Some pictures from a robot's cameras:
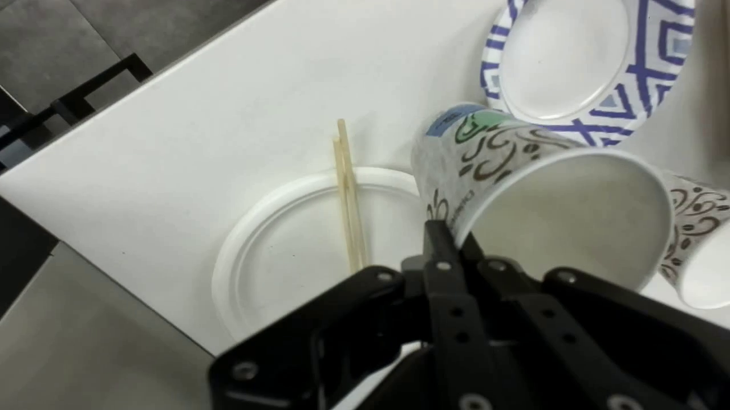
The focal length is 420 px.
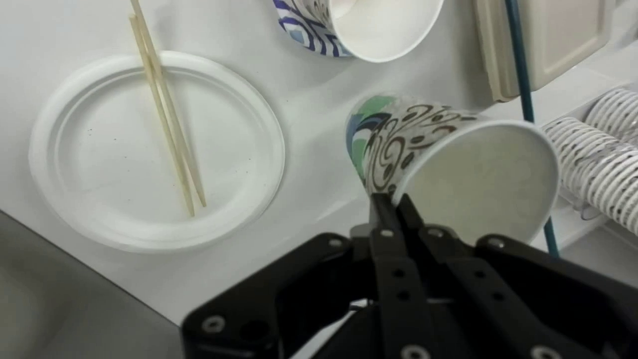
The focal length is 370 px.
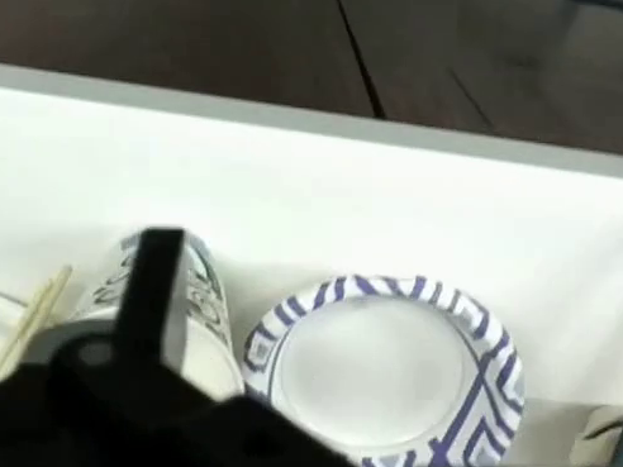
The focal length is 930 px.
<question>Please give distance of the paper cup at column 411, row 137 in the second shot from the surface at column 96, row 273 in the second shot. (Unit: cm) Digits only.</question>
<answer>40.9</answer>
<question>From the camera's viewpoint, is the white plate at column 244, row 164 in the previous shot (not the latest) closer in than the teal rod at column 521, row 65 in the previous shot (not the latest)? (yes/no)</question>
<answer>No.</answer>
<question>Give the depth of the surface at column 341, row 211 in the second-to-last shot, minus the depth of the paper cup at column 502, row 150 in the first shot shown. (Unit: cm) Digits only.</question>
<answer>34.2</answer>
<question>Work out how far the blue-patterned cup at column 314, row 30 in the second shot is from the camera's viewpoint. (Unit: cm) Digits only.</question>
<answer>32.6</answer>
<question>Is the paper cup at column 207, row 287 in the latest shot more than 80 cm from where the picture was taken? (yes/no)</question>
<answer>No.</answer>
